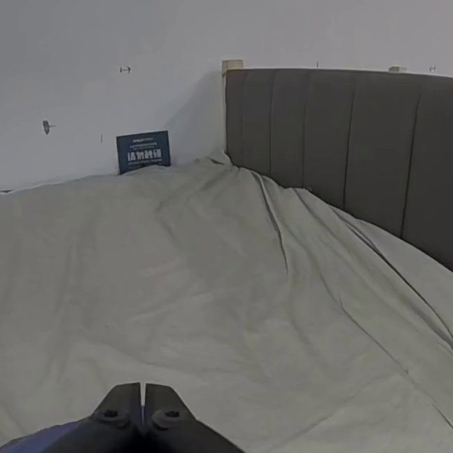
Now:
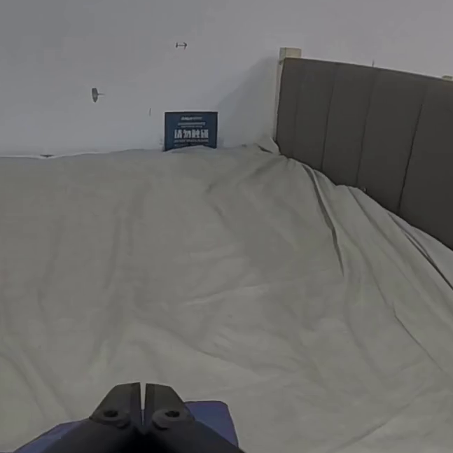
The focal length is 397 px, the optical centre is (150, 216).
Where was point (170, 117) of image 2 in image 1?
[122, 140]
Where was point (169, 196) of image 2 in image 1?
[120, 218]
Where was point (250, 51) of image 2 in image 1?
[193, 67]
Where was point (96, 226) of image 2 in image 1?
[49, 254]
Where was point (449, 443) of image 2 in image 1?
[401, 428]
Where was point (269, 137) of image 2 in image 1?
[220, 150]
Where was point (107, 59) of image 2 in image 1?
[55, 91]
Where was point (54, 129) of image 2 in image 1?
[11, 164]
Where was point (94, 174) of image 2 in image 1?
[50, 204]
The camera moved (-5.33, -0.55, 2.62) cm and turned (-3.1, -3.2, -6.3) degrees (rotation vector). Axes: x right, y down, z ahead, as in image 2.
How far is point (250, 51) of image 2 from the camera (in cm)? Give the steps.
In image 1: (193, 67)
Lens distortion: too large to triangulate
Depth ≈ 119.6 cm
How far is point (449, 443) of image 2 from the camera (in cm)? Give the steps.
In image 1: (401, 428)
Lens distortion: too large to triangulate
Depth ≈ 27.5 cm
